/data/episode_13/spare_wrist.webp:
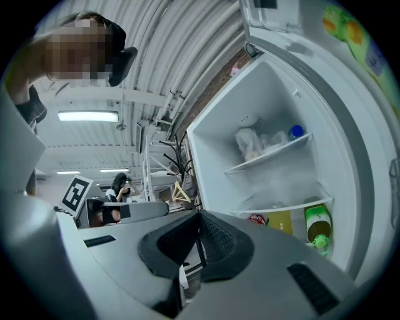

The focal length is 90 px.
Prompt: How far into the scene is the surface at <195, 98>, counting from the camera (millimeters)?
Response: 1436

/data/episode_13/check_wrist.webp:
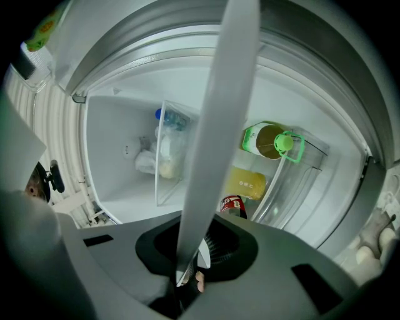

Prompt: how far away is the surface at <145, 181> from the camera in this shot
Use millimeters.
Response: 515

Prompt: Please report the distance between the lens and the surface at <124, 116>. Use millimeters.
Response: 315

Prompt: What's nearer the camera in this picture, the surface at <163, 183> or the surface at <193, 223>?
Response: surface at <193, 223>

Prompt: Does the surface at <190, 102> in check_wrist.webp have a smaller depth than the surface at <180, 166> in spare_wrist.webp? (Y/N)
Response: Y

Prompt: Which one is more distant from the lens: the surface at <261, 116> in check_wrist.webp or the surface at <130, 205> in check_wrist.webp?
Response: surface at <130, 205> in check_wrist.webp

